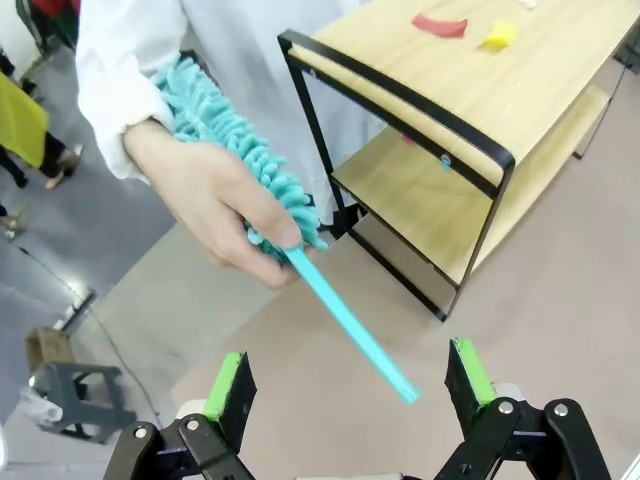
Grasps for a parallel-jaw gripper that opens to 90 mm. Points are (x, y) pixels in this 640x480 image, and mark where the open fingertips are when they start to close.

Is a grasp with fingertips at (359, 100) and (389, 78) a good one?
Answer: Yes

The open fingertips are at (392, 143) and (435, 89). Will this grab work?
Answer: Yes

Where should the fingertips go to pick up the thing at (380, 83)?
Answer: [[371, 116], [411, 85]]

